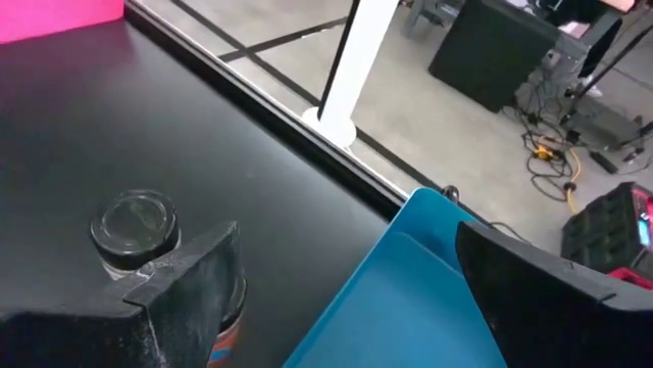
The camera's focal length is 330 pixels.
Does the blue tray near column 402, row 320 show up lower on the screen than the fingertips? yes
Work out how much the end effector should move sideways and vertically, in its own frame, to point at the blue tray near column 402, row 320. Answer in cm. right 6.0, down 16.6
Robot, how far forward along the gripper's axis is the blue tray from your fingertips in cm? 14.1
